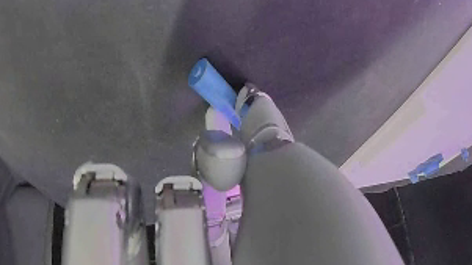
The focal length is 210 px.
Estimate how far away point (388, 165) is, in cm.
31.0
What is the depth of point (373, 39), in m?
0.115
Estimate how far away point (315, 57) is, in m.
0.121
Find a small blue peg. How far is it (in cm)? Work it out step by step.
Location: (210, 82)
Endpoints: (192, 67), (235, 109)
Apparent size = sqrt((235 - 192)^2 + (109 - 67)^2) = 60 px
True size: about 3.0 cm
Distance = focal length * true size / apparent size = 210 * 3.0 / 60 = 10.5 cm
